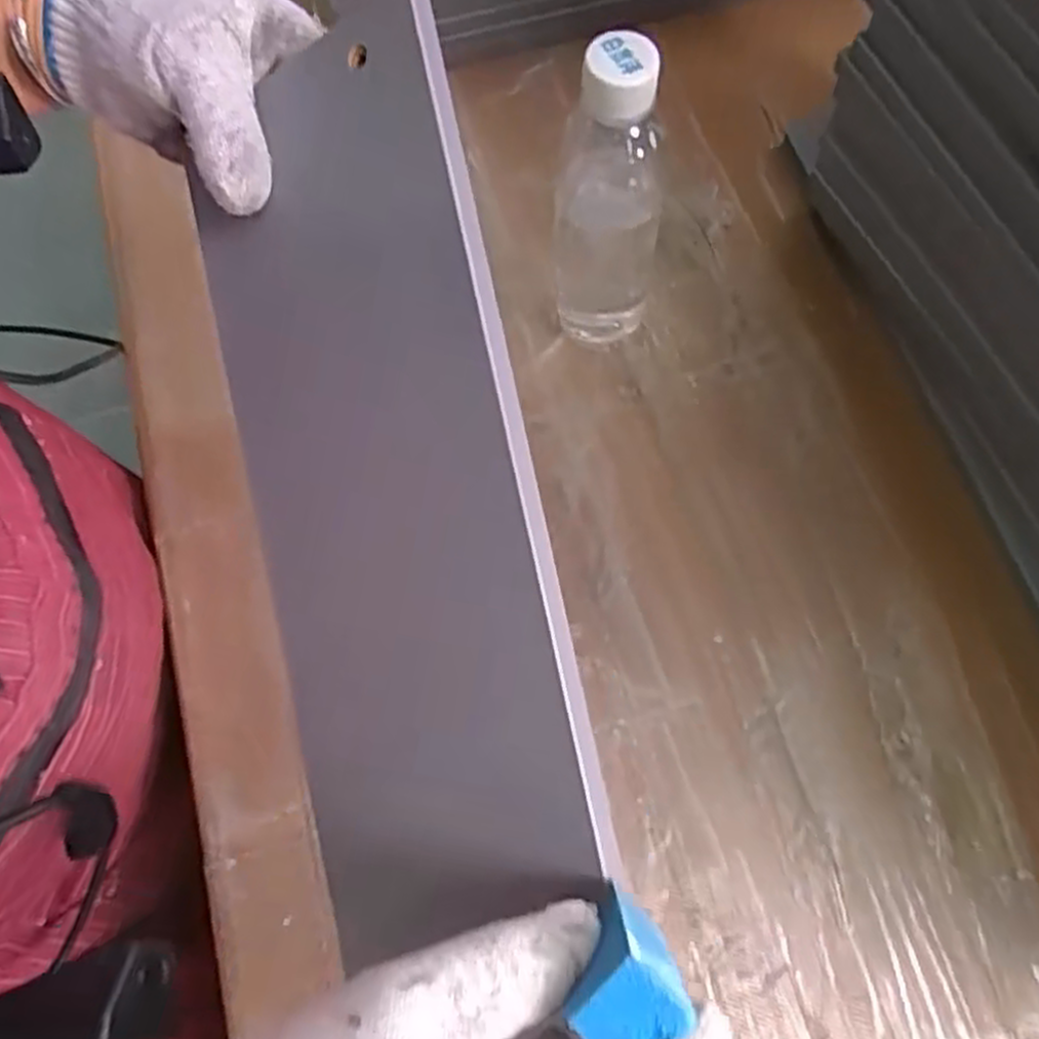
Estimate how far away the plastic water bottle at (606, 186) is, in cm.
40.9
